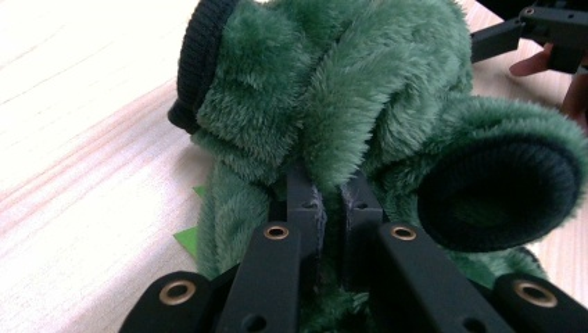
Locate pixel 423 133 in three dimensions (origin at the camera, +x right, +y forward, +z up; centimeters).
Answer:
(3.7, 8.5, 0.9)

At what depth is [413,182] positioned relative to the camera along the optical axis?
93mm

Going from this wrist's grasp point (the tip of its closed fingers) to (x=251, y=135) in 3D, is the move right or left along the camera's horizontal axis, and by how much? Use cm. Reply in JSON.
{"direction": "left", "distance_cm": 2.4}

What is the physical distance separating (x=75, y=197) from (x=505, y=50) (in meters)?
0.275

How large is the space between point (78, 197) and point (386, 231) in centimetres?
11.2

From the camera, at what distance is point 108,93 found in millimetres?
137

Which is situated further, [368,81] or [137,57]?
[137,57]

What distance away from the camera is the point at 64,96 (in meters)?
0.130

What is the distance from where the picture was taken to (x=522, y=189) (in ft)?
0.318

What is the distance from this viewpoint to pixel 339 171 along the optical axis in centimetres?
9.0

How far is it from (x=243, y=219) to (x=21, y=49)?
0.133 metres

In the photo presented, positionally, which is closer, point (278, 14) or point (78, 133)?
point (278, 14)

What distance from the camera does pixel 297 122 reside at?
0.096m

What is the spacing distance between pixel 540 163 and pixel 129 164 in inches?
5.78

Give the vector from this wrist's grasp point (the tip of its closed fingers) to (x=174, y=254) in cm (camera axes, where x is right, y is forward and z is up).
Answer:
(-5.5, 0.1, -2.6)

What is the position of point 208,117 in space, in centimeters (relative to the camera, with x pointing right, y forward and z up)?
(-2.7, 9.6, 1.6)

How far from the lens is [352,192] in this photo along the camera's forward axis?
0.278ft

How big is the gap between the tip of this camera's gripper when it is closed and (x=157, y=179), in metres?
0.068

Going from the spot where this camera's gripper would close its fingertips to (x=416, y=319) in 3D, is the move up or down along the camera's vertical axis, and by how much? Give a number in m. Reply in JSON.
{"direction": "down", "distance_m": 0.020}

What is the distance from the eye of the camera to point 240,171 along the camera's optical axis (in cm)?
10.6

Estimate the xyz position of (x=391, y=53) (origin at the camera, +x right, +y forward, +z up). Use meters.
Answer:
(0.027, 0.085, 0.032)

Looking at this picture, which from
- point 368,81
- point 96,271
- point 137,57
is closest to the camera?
point 368,81

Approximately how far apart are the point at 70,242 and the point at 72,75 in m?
0.077

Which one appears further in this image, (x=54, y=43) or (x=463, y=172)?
(x=54, y=43)

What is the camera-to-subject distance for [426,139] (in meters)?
0.087

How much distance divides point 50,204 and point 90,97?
5.0 cm

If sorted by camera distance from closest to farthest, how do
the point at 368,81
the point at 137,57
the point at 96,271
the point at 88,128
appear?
the point at 368,81, the point at 96,271, the point at 88,128, the point at 137,57
